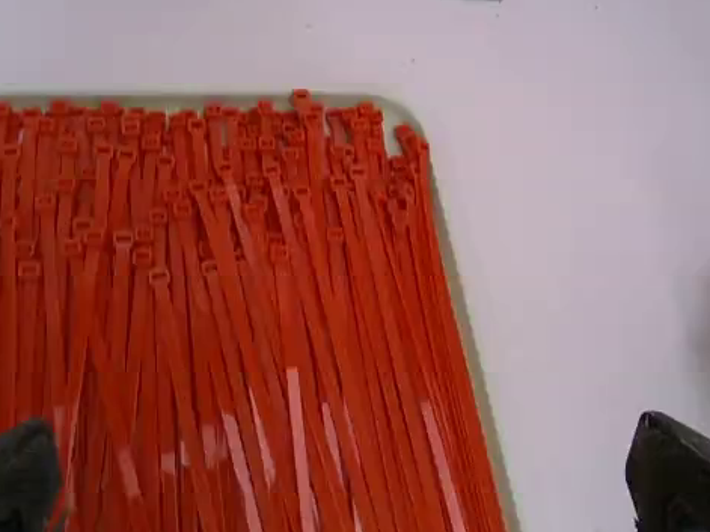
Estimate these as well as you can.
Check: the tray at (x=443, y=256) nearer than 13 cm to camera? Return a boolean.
false
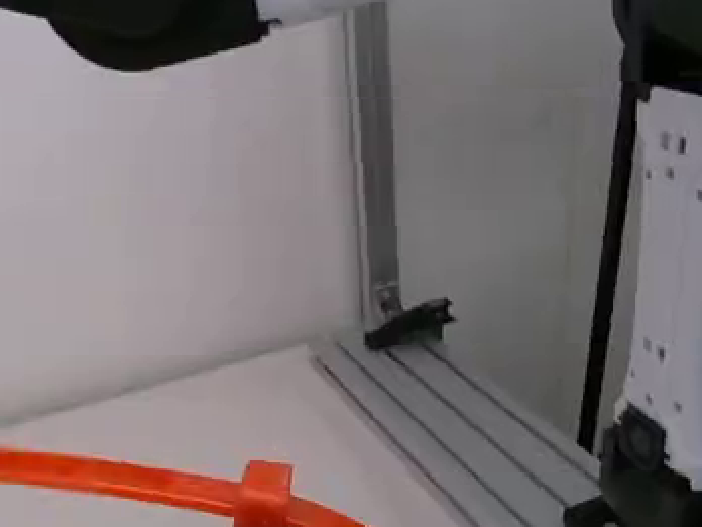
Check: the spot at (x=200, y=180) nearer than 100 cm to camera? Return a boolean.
true
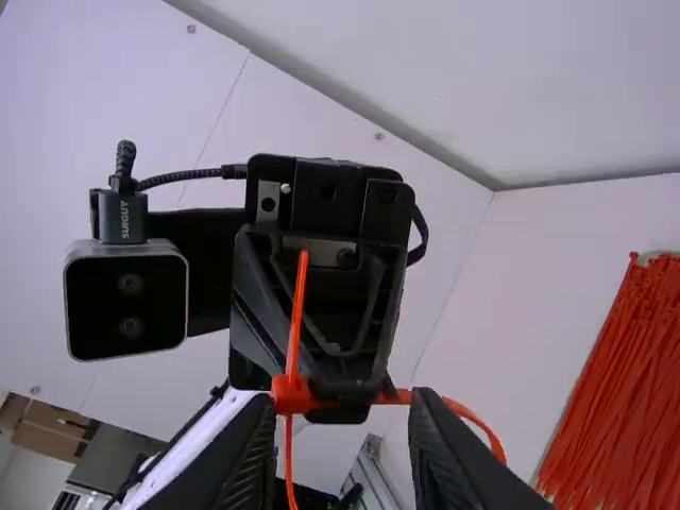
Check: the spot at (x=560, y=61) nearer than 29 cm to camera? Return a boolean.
false
